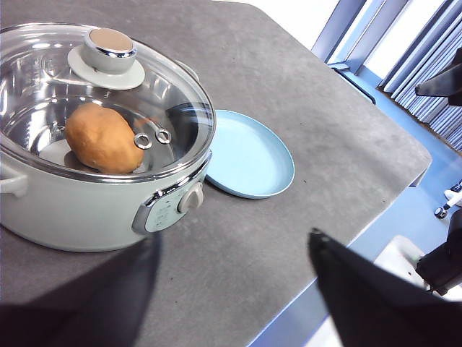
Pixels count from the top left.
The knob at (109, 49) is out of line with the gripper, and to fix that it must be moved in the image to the right.
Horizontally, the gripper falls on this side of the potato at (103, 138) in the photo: right
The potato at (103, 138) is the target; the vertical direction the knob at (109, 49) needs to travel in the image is down.
